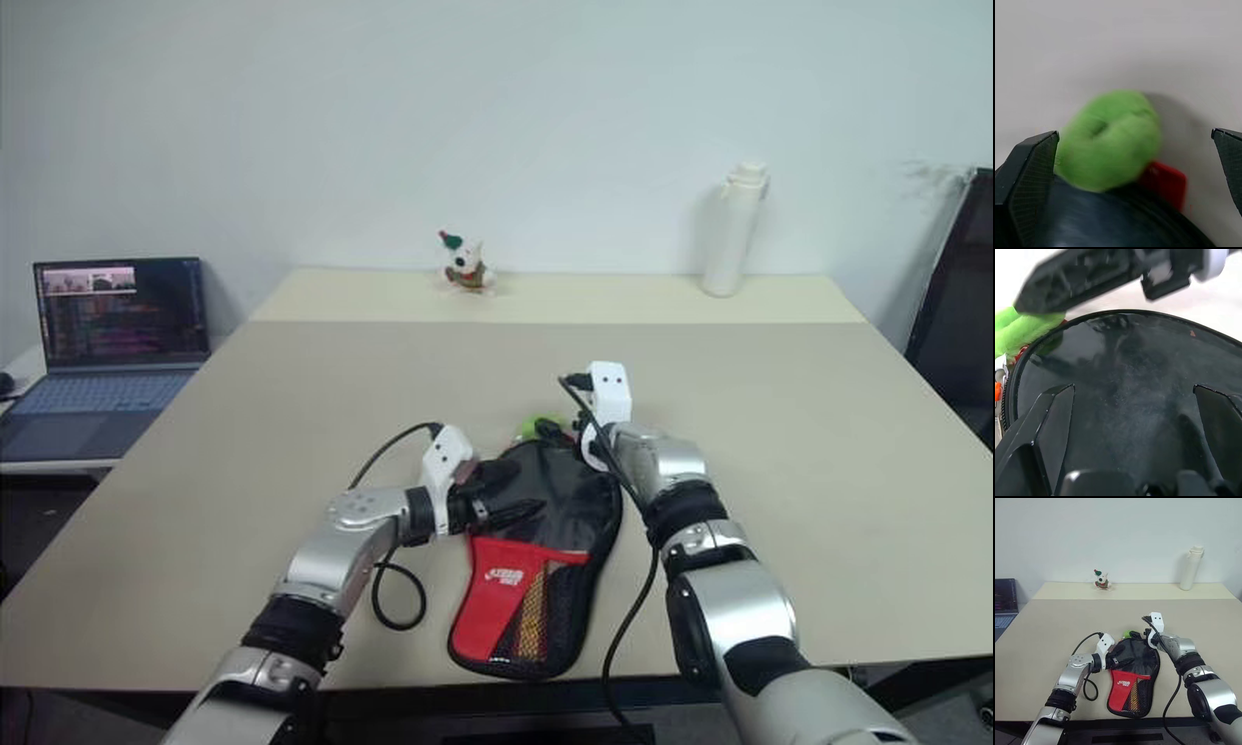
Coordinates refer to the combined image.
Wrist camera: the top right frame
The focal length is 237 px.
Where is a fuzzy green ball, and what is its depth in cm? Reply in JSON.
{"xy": [1109, 138], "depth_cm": 10.5}
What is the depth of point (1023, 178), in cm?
6.7
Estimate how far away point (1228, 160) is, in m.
0.09
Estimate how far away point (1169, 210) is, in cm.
11.0
